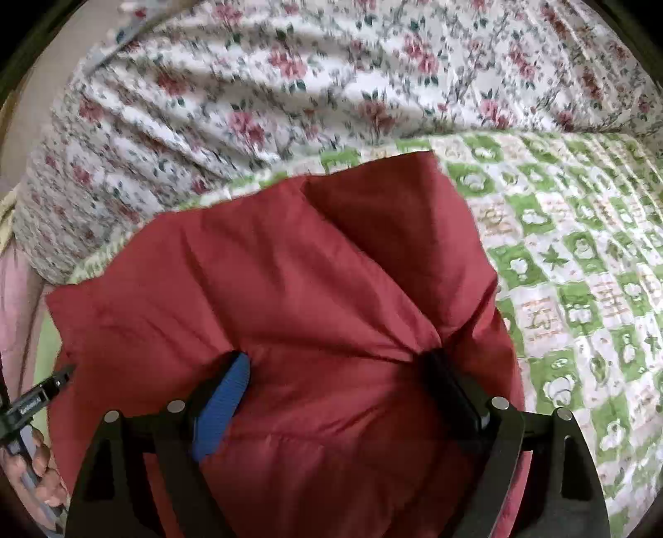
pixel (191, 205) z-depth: 284 millimeters
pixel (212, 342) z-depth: 112 millimeters
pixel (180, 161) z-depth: 251 millimeters
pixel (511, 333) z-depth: 134 millimeters
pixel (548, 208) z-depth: 167 millimeters
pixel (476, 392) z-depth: 74 millimeters
